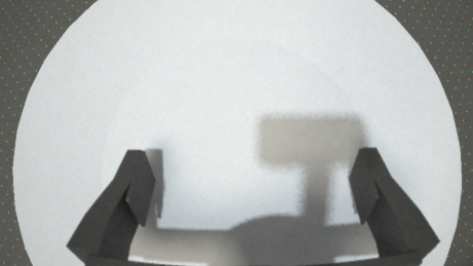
is the gripper right of the point at x=3, y=111
Format: JSON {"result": true}
is the gripper right of the point at x=186, y=166
Format: JSON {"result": true}
is the gripper right of the point at x=279, y=108
Format: JSON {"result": false}
Side offset from my fingertips to the plate at x=234, y=123, in inches? Format: JSON Positive means right. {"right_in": -0.4}
Along the approach direction, how far must the gripper still advance to reach the plate at x=234, y=123, in inches? Format: JSON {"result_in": 1.1}
